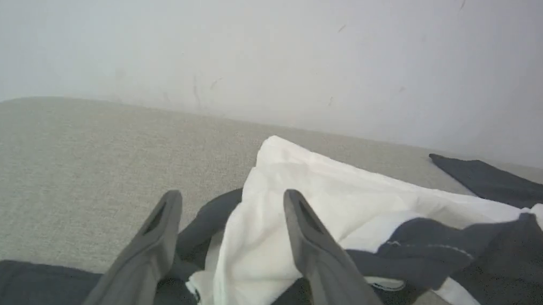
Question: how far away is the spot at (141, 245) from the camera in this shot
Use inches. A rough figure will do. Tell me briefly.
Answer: The spot at (141, 245) lies at roughly 3 in from the camera.

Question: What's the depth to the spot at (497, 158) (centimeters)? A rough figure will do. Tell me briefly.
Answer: The range from the camera to the spot at (497, 158) is 66 cm.

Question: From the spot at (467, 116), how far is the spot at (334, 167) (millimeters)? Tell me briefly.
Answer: Between the spot at (467, 116) and the spot at (334, 167), the distance is 450 mm.

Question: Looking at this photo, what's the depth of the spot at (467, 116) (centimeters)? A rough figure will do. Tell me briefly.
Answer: Along the camera's viewing axis, the spot at (467, 116) is 58 cm out.

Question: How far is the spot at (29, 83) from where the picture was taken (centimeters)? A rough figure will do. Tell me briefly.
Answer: From the viewpoint of this photo, the spot at (29, 83) is 47 cm away.

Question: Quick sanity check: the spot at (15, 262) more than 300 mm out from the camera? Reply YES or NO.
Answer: NO

